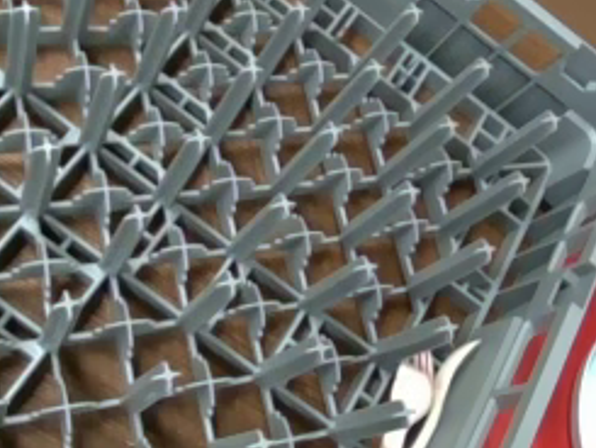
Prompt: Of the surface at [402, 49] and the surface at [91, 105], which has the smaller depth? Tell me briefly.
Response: The surface at [91, 105], it seems.

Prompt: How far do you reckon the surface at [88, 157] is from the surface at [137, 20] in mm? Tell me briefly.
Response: About 93 mm apart.

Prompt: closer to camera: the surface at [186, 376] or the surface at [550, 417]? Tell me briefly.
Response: The surface at [186, 376] is the nearer one.

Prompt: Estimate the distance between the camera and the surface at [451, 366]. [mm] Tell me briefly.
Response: Roughly 466 mm.

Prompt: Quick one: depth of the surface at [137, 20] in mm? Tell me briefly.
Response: Estimated at 477 mm.

